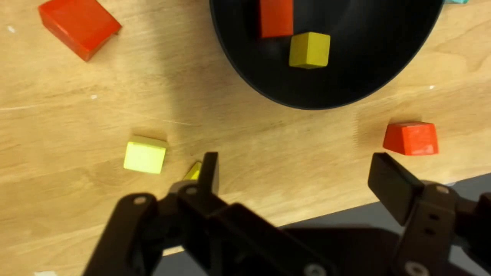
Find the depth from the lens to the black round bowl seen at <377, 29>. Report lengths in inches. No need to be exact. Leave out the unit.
10

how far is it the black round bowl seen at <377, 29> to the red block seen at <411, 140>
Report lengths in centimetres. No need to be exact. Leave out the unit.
13

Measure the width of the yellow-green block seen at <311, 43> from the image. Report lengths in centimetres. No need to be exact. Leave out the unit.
3

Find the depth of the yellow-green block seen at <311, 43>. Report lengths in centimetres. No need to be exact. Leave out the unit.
24

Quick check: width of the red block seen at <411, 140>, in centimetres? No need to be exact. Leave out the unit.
4

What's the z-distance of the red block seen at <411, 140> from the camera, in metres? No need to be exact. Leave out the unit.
0.30

